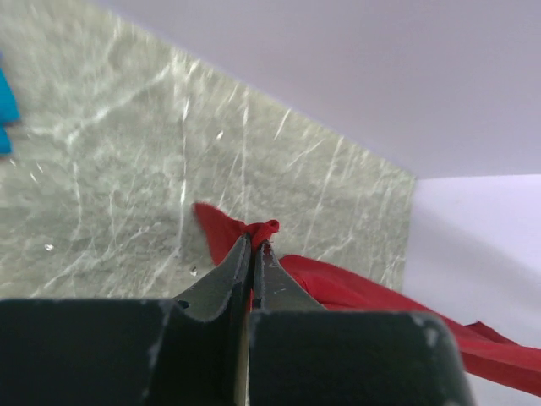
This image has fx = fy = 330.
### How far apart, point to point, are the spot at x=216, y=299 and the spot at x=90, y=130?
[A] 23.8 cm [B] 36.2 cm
[B]

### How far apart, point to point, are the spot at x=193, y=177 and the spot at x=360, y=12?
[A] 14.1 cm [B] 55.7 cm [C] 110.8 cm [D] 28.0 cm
[D]

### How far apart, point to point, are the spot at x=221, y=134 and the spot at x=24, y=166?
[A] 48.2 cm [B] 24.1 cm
[B]

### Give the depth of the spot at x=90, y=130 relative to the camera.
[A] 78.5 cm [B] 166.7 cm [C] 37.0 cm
[C]

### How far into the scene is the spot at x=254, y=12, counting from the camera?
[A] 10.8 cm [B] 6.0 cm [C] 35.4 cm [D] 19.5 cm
[C]

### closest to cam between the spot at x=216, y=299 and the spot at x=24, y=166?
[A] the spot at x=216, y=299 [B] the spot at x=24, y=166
[A]

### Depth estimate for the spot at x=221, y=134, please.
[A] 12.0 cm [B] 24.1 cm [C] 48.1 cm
[C]

